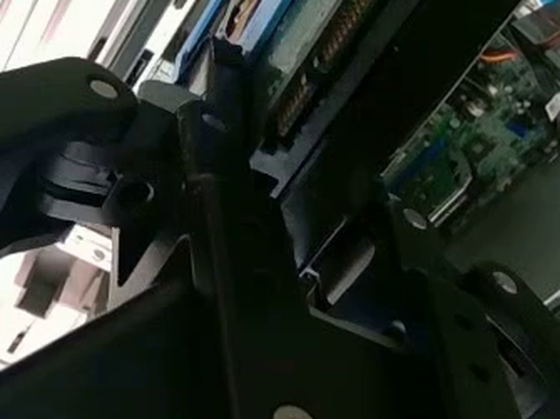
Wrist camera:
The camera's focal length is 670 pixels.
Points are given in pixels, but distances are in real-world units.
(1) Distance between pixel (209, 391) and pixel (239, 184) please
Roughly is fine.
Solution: I get 4 centimeters.
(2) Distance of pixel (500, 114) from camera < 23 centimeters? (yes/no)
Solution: No
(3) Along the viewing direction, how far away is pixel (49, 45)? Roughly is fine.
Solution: About 53 centimeters.
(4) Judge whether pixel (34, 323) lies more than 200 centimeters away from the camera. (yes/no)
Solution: No
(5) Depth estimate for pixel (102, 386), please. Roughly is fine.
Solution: It's about 7 centimeters away.
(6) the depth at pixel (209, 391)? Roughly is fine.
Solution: Around 7 centimeters.
